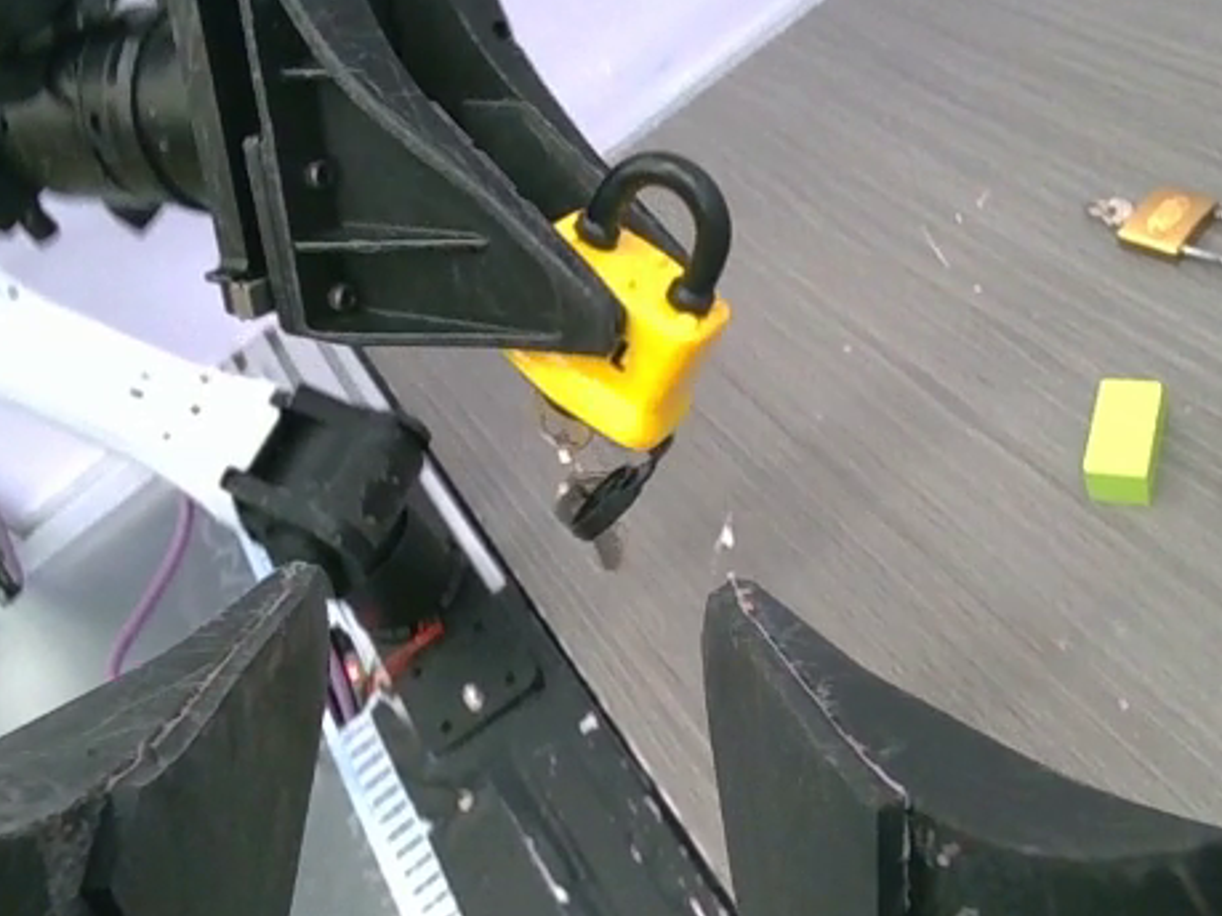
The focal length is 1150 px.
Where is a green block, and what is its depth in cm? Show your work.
Location: (1124, 438)
Opposite edges: (1113, 505), (1135, 380)
Size in the image = √((1135 - 1113)² + (505 - 380)²) = 127 px
Physical size ≈ 5.7 cm
Distance = focal length · physical size / size in the image = 1150 · 5.7 / 127 = 51.6 cm
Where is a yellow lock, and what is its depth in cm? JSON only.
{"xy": [632, 350], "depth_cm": 25.7}
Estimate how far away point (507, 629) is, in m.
0.602
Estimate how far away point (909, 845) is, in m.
0.070
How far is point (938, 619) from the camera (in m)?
0.509
